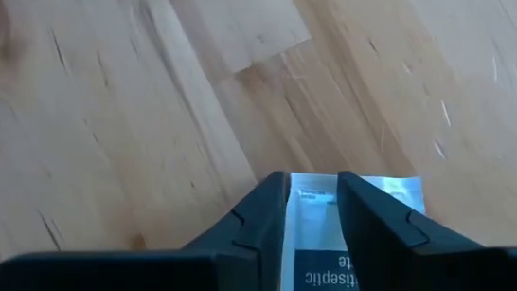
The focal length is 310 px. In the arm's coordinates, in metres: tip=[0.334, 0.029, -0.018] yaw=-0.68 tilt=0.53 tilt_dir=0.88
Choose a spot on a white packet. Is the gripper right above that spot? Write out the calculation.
White packet: pixel (316, 273)
Going straight down, the gripper lands at: (315, 183)
Gap right in the picture: about 0.000 m
Gap up in the picture: about -0.028 m
Picture right, in the arm's axes = (cos(yaw), sin(yaw)) = (cos(-0.68), sin(-0.68)) = (0.778, -0.629)
Picture up, in the arm's axes = (-sin(yaw), cos(yaw)) = (0.629, 0.778)
Move = gap right * picture right + gap up * picture up = 0.000 * (0.778, -0.629) + (-0.028) * (0.629, 0.778) = (-0.018, -0.022) m
Goal = tip + move = (0.334, 0.029) + (-0.018, -0.022) = (0.316, 0.007) m
Distance to move = sqrt((-0.018)^2 + (-0.022)^2) = 0.028 m
Lined up (within 0.02 m)? 0.028 >= 0.02, so no
